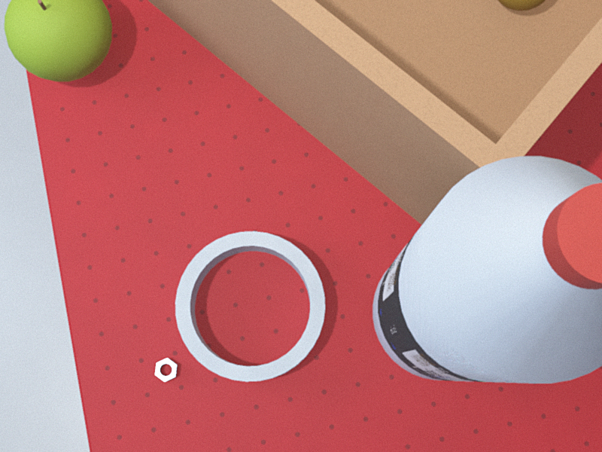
* **the bottle at (501, 279) depth value (centimetres):** 28.4
* **range to the nut at (159, 367) (centimetres):** 53.9
* **the spot at pixel (494, 401) camera distance (centimetres):** 54.1
* **the spot at pixel (483, 389) z-depth (centimetres):** 54.2
* **farther object (the spot at pixel (199, 371) | the spot at pixel (22, 80)):** spot at pixel (22, 80)
* **the spot at pixel (536, 35) depth value (centimetres):** 58.1
* **viewer distance to the spot at pixel (283, 245) (centimetres):** 53.5
